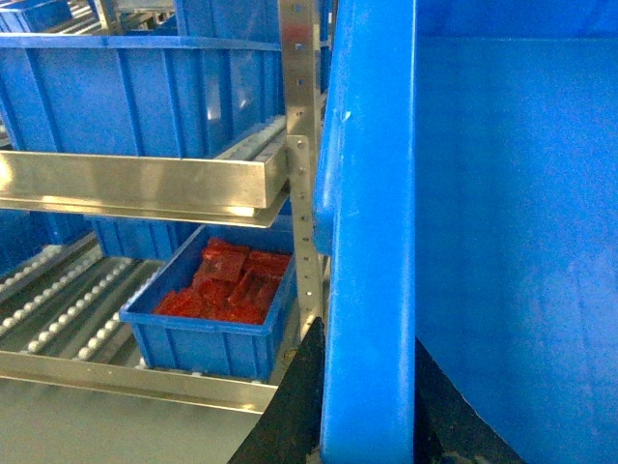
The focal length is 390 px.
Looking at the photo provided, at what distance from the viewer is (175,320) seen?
0.89 m

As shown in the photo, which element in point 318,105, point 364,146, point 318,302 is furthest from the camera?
point 318,302

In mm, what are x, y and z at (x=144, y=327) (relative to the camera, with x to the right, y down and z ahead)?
(-406, 199, 899)

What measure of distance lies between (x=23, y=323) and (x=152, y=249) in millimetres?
430

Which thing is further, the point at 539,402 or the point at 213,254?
the point at 213,254

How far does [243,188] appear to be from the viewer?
1.933 feet

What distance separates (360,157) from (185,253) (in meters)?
1.17

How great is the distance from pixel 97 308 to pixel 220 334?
558 mm

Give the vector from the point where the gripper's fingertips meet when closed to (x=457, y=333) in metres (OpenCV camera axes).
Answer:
(0.067, 0.029, 0.118)

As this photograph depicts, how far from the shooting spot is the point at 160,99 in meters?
0.54

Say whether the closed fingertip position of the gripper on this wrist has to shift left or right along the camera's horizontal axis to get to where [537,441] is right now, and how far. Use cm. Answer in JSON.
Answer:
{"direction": "right", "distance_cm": 9.9}

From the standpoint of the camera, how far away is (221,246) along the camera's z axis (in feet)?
4.14

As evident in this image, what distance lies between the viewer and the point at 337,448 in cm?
6.1

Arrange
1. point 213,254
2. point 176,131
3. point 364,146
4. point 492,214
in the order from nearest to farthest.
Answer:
point 364,146, point 492,214, point 176,131, point 213,254

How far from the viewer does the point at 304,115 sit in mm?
654

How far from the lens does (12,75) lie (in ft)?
1.81

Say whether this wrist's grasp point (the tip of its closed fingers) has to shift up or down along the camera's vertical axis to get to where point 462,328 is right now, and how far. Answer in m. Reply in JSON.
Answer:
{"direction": "down", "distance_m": 0.026}

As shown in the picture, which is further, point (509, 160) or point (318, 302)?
point (318, 302)

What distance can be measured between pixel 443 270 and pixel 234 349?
0.75m

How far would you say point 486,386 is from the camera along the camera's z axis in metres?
0.21

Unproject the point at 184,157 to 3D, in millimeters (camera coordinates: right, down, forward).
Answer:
(-202, -126, 584)

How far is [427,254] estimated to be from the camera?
23.5 cm

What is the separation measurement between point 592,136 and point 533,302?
123 mm

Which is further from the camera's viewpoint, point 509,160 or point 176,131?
point 176,131

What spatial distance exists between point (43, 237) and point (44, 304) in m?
0.32

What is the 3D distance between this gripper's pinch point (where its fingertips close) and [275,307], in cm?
84.7

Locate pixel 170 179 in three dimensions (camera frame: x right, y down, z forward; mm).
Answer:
(-226, -94, 590)
